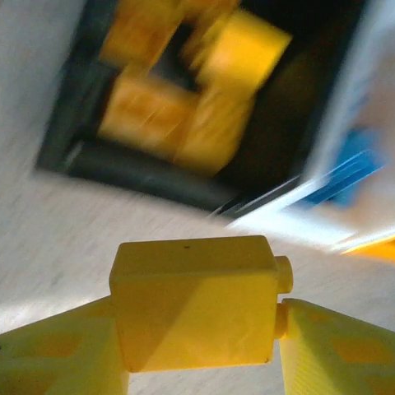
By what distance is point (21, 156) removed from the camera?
0.175 meters

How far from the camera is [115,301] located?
0.079 m

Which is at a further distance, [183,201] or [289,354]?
[183,201]

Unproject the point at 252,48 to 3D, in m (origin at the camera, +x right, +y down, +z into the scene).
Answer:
(0.030, -0.081, 0.172)

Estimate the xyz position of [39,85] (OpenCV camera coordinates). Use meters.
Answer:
(-0.084, -0.060, 0.170)

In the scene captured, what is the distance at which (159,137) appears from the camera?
181 millimetres

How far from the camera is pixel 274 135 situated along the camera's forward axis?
180 mm

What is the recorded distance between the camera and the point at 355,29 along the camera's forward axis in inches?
6.07

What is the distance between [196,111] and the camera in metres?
0.189

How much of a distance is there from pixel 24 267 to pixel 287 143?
0.552ft

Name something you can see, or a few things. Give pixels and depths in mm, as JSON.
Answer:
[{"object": "yellow brick", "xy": [194, 297], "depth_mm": 81}]

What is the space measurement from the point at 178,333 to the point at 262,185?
0.365 ft

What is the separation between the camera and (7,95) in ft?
0.541

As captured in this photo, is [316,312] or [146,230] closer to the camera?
[316,312]

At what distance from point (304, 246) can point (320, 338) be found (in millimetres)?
241

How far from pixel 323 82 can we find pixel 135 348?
0.483ft

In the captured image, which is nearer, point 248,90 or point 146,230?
point 248,90

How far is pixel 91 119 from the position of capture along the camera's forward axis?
16.2 cm
